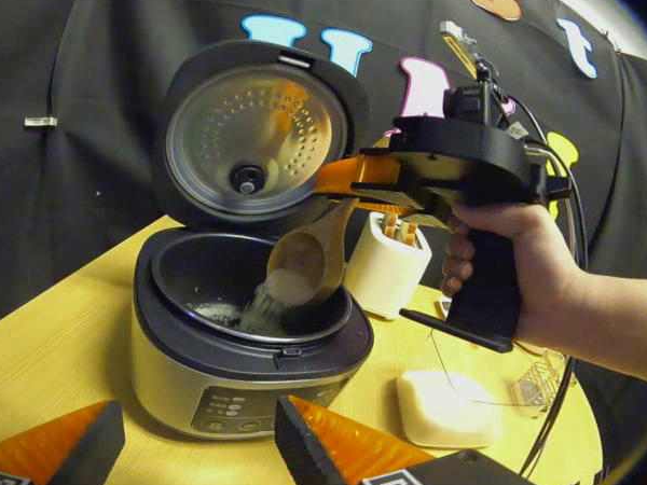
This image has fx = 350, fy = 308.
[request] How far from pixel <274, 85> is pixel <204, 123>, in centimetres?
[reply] 8.8 centimetres
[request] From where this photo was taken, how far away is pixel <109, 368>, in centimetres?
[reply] 31.1 centimetres
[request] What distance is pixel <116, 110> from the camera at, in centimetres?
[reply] 73.2 centimetres
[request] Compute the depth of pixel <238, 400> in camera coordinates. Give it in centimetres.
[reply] 22.9 centimetres
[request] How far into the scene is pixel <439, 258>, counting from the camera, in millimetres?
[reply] 934 millimetres
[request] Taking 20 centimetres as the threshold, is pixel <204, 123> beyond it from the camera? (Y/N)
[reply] Y
